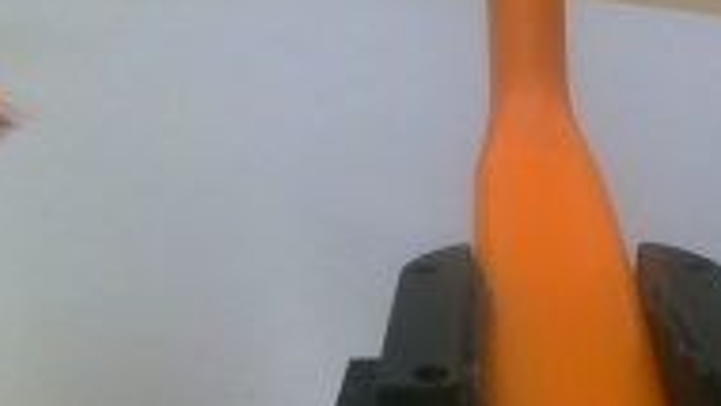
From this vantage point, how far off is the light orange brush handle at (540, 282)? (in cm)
Approximately 10.5cm.
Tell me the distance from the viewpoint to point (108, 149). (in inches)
Maybe 12.0in.
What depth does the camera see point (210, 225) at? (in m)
About 0.256m.
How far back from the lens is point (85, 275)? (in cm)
24.4cm, roughly.
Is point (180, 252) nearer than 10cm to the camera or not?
no
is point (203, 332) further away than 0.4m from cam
no
